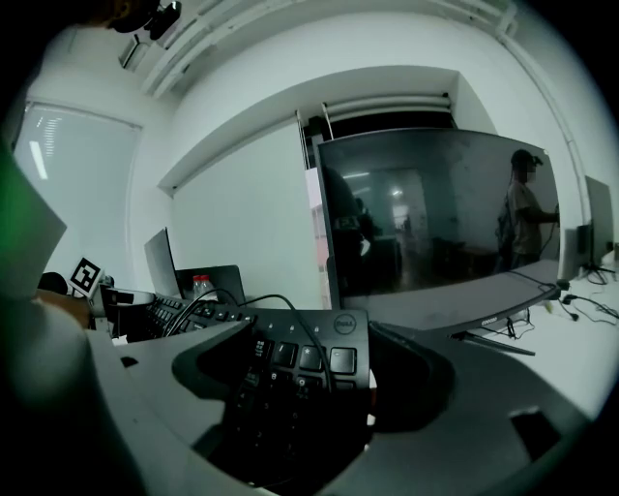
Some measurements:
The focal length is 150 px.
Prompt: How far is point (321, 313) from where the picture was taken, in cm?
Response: 10.6 cm

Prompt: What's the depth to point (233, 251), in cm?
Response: 77.7 cm

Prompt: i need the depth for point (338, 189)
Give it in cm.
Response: 21.8 cm

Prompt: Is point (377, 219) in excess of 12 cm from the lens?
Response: Yes

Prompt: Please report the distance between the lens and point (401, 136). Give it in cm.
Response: 17.1 cm

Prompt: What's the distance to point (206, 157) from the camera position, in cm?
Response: 78.0 cm

